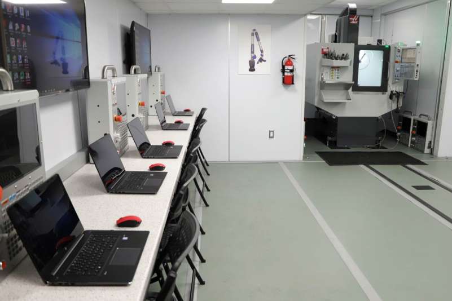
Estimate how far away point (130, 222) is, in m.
1.779
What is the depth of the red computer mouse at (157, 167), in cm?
273.4
